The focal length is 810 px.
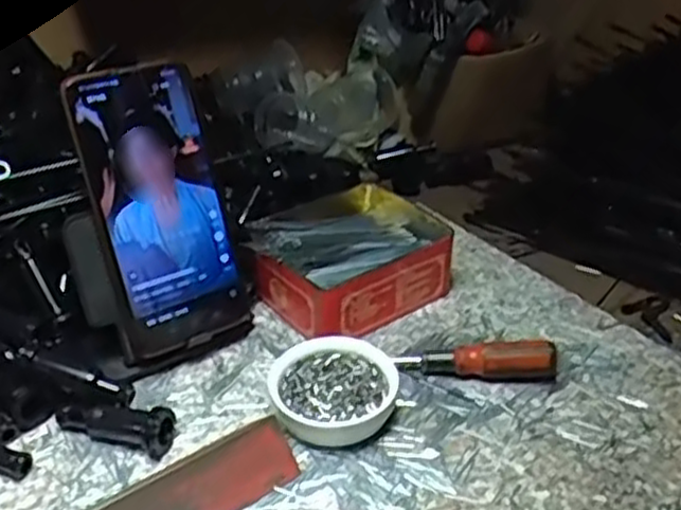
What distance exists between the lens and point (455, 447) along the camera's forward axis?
0.46 metres

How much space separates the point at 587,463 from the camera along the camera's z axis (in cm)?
44.6

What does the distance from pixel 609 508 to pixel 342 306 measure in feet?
0.65

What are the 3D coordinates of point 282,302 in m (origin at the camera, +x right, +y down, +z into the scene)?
(-0.039, 0.032, 0.552)

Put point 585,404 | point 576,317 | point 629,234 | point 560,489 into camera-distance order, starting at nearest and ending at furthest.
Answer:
1. point 560,489
2. point 585,404
3. point 576,317
4. point 629,234

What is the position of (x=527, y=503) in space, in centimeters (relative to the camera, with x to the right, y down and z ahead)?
(9.9, 13.1, 42.4)

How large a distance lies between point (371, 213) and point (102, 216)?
9.00 inches

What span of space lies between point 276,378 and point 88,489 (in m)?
0.12

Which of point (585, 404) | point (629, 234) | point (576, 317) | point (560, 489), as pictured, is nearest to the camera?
point (560, 489)

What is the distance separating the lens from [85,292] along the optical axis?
48.2cm

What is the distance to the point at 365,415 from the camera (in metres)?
0.45

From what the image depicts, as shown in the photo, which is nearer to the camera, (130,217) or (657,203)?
(130,217)

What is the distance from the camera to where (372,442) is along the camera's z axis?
458 mm

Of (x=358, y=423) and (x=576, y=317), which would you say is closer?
(x=358, y=423)

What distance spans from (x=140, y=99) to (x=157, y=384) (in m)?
0.17

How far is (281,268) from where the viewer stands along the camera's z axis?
53.0 cm

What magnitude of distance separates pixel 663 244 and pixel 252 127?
36.1 cm

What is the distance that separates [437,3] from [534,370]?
0.43 meters

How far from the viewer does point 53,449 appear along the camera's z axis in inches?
17.89

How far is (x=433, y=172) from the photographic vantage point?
0.83 metres

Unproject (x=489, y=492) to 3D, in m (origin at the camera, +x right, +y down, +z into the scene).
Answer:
(0.080, 0.127, 0.429)

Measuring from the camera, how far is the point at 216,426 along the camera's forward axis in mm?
470
